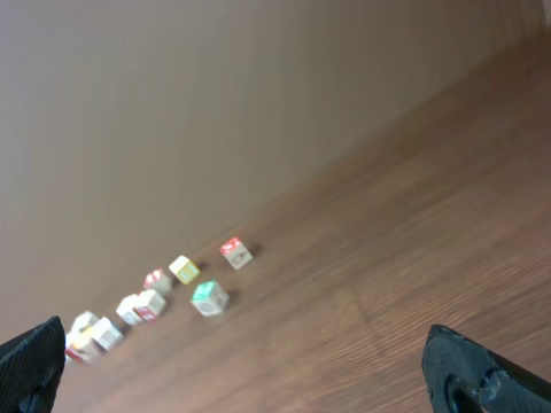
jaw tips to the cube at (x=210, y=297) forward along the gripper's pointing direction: 29.1 cm
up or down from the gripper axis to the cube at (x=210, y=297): Down
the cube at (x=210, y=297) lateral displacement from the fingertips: Left: 4.3 cm
